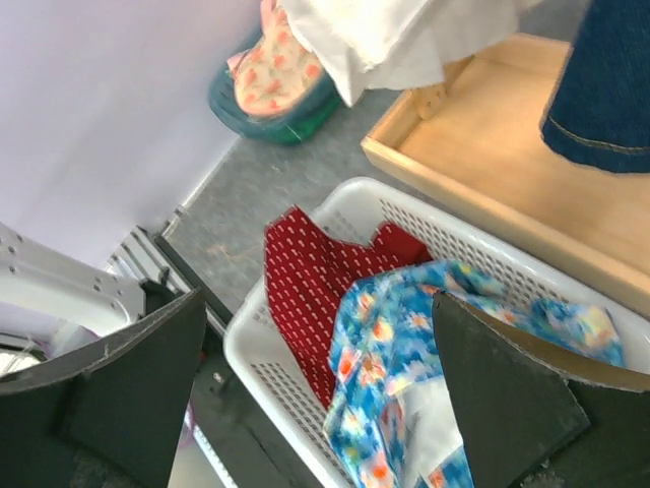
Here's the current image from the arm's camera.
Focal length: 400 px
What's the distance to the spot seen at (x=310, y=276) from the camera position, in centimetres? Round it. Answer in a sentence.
The image puts the spot seen at (x=310, y=276) at a depth of 42 cm.
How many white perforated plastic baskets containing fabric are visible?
There is one white perforated plastic basket containing fabric.
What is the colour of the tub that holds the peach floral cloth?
The tub is teal.
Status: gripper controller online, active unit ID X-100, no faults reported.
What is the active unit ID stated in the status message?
X-100
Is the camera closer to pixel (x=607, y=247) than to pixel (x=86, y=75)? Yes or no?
Yes
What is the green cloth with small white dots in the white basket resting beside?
The dotted cloth is red, not green; it rests beside a blue floral cloth.
